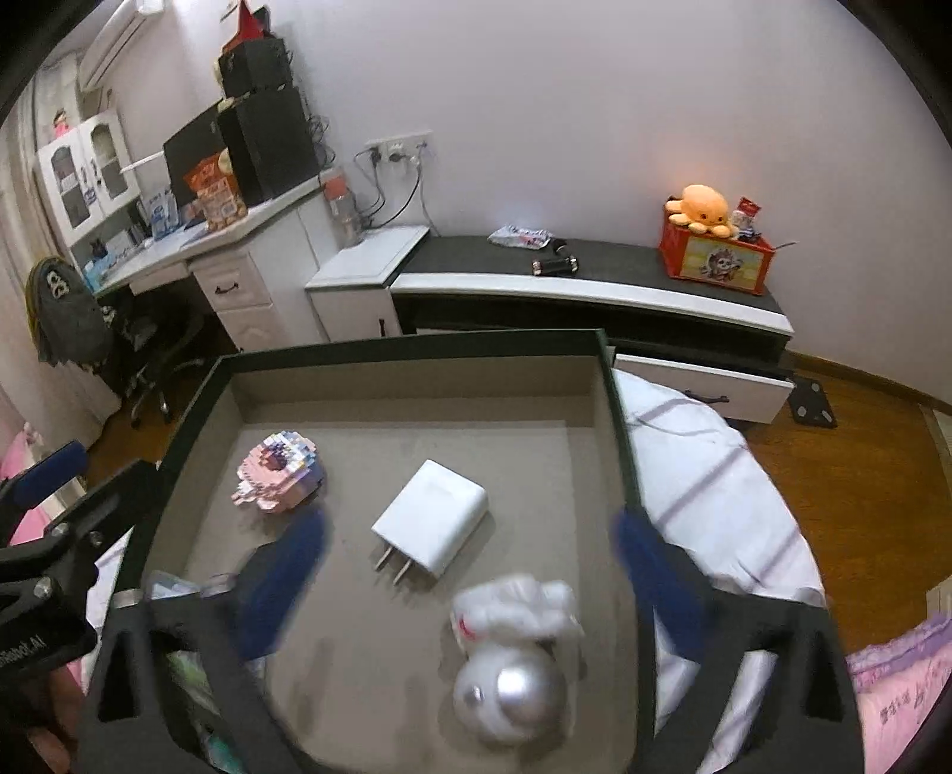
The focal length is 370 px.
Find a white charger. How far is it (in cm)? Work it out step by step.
Pixel: (441, 506)
Edges: (391, 502), (458, 550)
Size in pixels = √((458 - 391)² + (550 - 502)²) = 82 px
Real size ≈ 4.2 cm
Depth = focal length × real size / size in pixels = 370 × 4.2 / 82 = 19.0 cm
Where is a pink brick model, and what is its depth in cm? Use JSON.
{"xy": [279, 471], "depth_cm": 20.0}
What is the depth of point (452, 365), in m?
0.231
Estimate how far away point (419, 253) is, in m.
1.114
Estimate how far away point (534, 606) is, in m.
0.118
